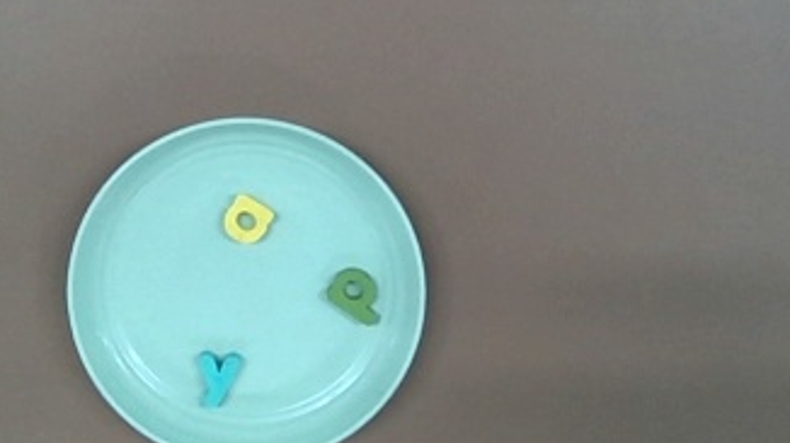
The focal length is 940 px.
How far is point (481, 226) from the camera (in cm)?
54.0
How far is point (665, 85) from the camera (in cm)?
52.9
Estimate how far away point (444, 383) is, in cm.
55.1
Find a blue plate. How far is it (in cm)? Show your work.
Location: (243, 262)
Opposite edges: (69, 292), (425, 292)
Apparent size = 425 − 69 = 356 px
True size ≈ 19.8 cm
Depth = focal length × true size ÷ apparent size = 940 × 19.8 ÷ 356 = 52.3 cm
